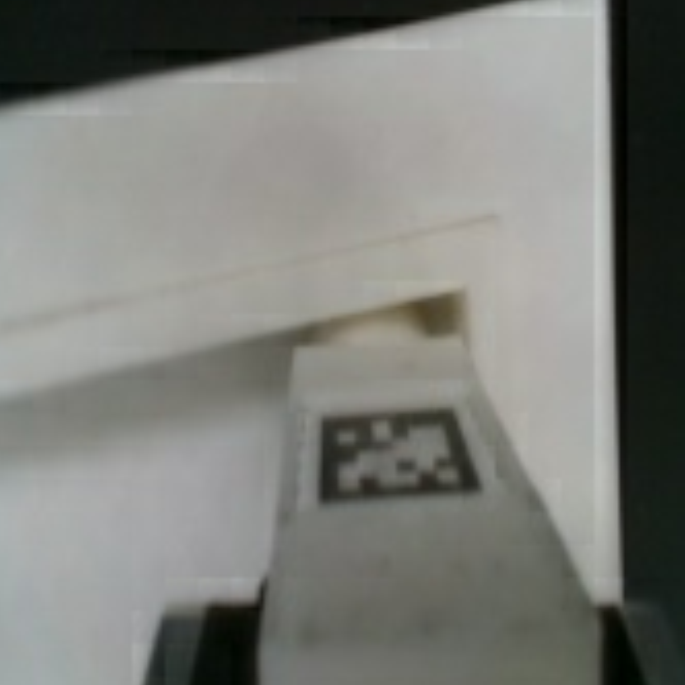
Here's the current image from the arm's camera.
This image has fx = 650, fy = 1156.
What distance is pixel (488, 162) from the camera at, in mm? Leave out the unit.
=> 114
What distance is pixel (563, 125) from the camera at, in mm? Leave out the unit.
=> 113
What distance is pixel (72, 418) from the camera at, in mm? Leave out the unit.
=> 149
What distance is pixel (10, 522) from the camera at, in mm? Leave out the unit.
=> 153
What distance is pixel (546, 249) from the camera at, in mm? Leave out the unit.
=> 116
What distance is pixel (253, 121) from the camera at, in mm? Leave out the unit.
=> 113
